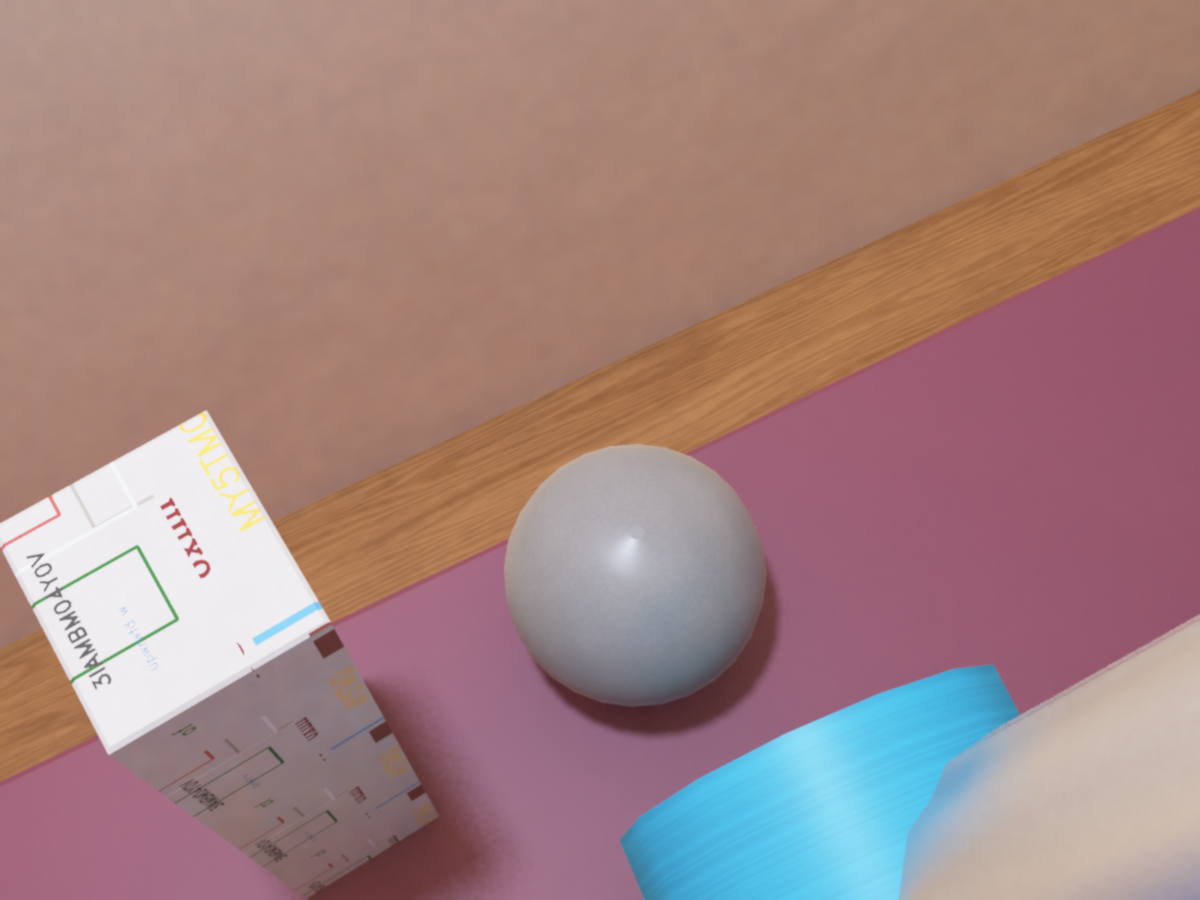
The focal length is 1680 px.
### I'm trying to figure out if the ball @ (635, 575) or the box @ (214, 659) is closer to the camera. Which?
The box.

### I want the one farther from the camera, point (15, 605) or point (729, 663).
Point (15, 605).

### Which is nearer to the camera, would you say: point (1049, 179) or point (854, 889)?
Point (854, 889).

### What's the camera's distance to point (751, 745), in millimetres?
~447 millimetres.

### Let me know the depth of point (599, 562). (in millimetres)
~398 millimetres.

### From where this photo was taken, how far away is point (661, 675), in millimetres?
~406 millimetres.

